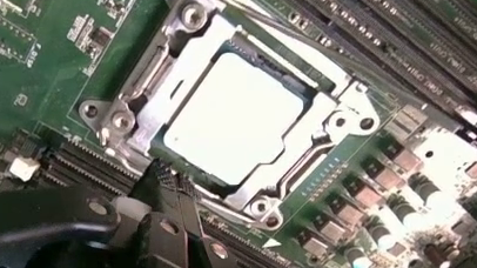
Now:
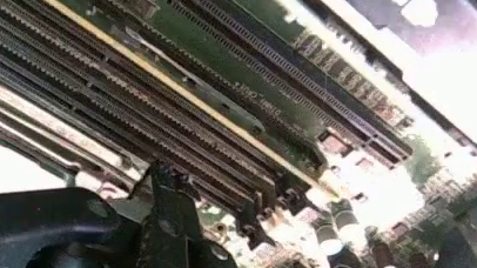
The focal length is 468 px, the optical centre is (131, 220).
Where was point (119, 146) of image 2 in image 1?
[357, 64]
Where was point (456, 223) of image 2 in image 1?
out of view
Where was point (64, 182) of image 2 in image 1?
[303, 104]
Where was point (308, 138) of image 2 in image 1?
out of view
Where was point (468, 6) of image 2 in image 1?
out of view
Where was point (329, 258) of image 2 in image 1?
out of view
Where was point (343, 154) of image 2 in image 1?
out of view
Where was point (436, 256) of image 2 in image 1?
out of view
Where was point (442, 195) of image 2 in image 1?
out of view
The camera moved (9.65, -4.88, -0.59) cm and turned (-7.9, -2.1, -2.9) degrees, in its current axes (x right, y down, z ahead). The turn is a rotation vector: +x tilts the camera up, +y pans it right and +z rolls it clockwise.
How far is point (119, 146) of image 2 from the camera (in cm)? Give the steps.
Match in image 1: (357, 64)
Lens distortion: small
Corrected for the turn = (357, 64) rotated by (7.9, 2.1, 2.9) degrees = (402, -2)
Parallax in x = 402 - 119 = 283 px
Pixels from centre = 402 - 131 = 271 px
Depth = (focal length · move right - pixels from centre · move ahead) / parallax = (468 · 9.65 - 271 · (-0.59)) / 283 = (4516.2 - (-159.89)) / 283 = 4676.09 / 283 = 16.5 cm
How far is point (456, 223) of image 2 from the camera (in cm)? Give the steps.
Match in image 1: out of view, so can't triangulate
Depth by eye ≈ 16.9 cm
